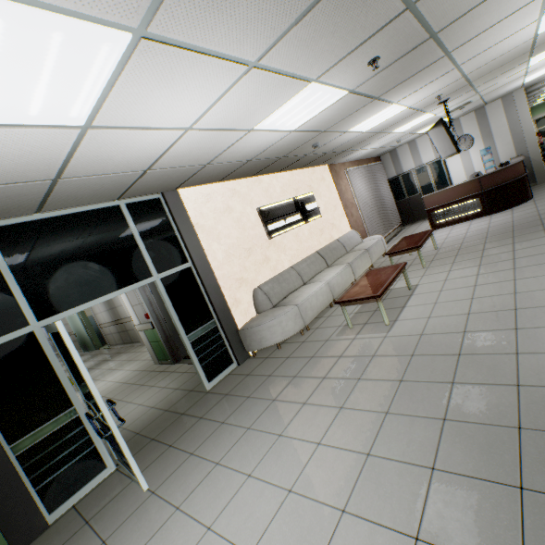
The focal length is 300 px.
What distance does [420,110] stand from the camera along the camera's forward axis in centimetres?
691

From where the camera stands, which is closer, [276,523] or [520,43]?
[276,523]

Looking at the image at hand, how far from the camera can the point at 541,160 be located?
33.2 feet

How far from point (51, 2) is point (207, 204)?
4.30m

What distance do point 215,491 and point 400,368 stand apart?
2290 mm

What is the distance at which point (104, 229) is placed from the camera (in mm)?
4267

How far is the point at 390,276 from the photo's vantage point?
16.6ft

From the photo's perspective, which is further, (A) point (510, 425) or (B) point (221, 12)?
(A) point (510, 425)

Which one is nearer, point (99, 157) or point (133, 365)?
point (99, 157)

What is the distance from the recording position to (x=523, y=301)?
12.1 ft

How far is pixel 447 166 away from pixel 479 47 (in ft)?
28.6

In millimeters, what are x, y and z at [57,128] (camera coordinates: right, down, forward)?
(-1591, -1070, 2220)

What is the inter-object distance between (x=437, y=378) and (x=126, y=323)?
423 inches

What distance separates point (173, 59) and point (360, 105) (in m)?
3.56

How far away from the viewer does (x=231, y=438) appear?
340cm

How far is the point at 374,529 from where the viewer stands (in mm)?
1883

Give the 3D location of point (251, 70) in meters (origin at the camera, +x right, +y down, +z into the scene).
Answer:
(-0.18, -1.68, 2.47)

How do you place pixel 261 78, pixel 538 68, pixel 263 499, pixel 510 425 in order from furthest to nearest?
pixel 538 68 > pixel 261 78 > pixel 263 499 > pixel 510 425

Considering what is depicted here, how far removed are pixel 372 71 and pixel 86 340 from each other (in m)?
15.8

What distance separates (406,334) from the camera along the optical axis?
4.06 meters

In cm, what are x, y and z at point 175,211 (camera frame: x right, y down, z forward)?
(-164, -103, 505)

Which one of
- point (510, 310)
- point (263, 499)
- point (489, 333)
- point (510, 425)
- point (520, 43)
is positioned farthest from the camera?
point (520, 43)

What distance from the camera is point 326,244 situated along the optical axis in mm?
8379
